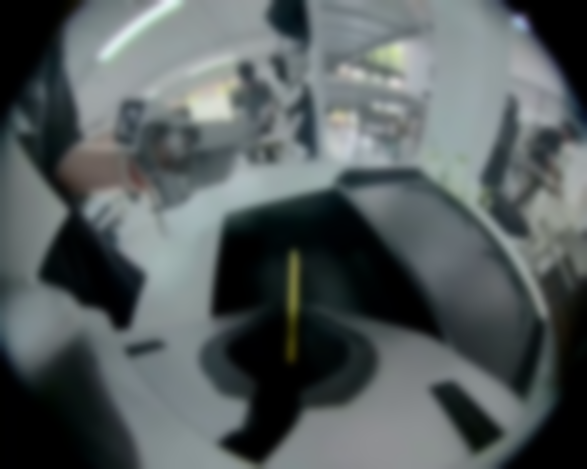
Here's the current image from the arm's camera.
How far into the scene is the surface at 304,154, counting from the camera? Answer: About 0.513 metres
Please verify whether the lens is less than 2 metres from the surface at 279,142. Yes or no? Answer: Yes
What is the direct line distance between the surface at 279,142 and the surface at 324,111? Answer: About 0.827 metres
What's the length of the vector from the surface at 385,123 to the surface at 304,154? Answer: About 1.076 metres
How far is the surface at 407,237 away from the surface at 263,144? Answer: About 1.274 metres
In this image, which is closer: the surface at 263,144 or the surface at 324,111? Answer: The surface at 324,111
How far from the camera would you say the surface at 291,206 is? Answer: About 0.144 metres
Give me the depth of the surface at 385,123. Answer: About 0.891 metres
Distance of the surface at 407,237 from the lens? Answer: About 0.083 metres
